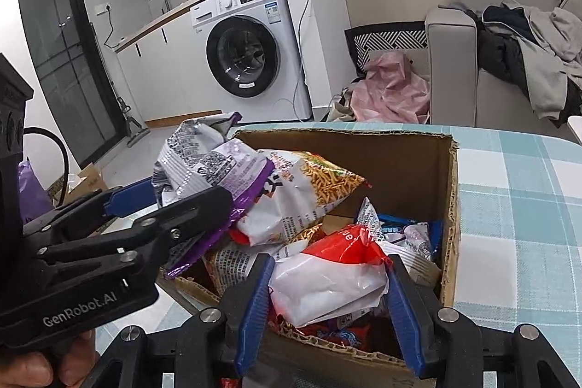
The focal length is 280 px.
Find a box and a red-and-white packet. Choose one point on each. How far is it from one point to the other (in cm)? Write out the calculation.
Box: pixel (410, 170), depth ~ 23.3 cm
Red-and-white packet: pixel (339, 276), depth ~ 12.1 cm
Gap across the image ~ 8.6 cm
Depth gap = 23.3 - 12.1 = 11.2 cm
Straight-line distance = sqrt(gap across the image**2 + depth gap**2) = sqrt(8.6**2 + 11.2**2) = 14.1 cm
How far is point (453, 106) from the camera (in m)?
1.293
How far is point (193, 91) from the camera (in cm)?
219.4
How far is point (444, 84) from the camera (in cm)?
123.3
